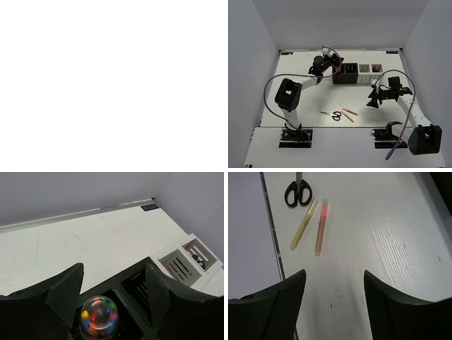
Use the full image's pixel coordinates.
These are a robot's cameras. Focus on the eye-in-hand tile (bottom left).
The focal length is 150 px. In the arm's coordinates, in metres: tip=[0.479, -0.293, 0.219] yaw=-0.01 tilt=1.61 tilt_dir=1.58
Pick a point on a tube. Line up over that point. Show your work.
Tube: at (100, 317)
Spot straight below the gripper: (95, 296)
Error right in the picture ≈ 0.003 m
Error up in the picture ≈ -0.032 m
Picture right, in the arm's axes = (cos(yaw), sin(yaw)) = (cos(-0.01), sin(-0.01)) = (1.000, -0.010)
Picture up, in the arm's axes = (-sin(yaw), cos(yaw)) = (0.010, 1.000)
Move = error right × picture right + error up × picture up = 0.003 × (1.000, -0.010) + (-0.032) × (0.010, 1.000) = (0.003, -0.032) m
New position = tip + move = (0.479, -0.293) + (0.003, -0.032) = (0.482, -0.325) m
Distance to move = √(0.003² + (-0.032)²) = 0.032 m
Lined up before moving (within 0.02 m)? 0.032 ≥ 0.02, so no
